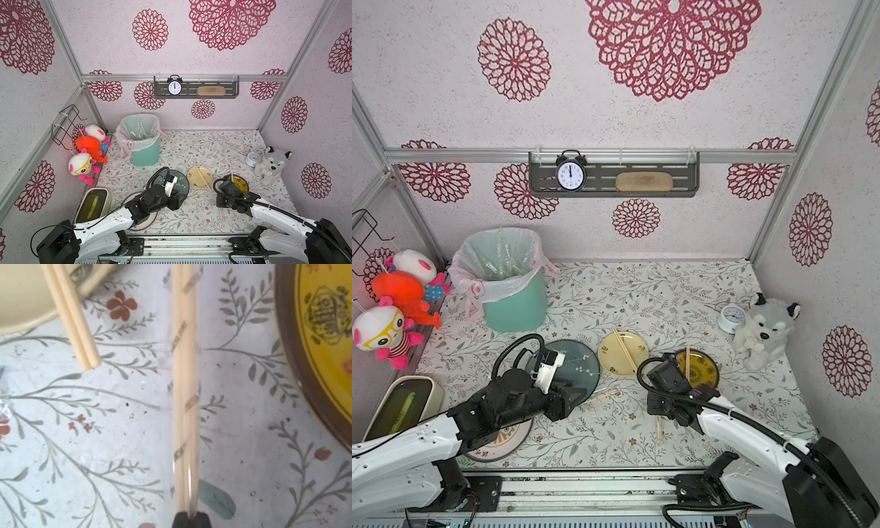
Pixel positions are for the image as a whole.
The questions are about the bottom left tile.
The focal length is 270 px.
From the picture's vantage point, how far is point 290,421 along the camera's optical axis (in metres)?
0.117

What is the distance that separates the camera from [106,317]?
0.132 metres

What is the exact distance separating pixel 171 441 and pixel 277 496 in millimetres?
54

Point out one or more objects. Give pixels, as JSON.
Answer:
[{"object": "clear crinkly plastic sleeve", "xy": [187, 401]}]

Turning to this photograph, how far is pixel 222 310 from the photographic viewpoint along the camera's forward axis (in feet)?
0.394

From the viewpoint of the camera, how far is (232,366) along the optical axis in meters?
0.121

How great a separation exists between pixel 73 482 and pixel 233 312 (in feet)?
0.366

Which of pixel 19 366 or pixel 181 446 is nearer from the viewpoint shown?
pixel 181 446

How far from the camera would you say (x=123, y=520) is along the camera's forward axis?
13.5cm

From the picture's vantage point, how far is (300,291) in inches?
4.06

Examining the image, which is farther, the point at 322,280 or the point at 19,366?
the point at 19,366

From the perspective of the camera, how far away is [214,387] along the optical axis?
123 mm

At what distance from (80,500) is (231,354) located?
0.332ft

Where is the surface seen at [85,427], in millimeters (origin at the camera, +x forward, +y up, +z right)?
(137, -14, -45)

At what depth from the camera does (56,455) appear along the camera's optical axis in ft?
0.463

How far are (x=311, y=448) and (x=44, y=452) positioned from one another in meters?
0.131

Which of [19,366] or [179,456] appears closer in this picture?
[179,456]

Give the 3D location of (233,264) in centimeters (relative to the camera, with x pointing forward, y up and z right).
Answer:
(11.8, 5.7, 2.7)
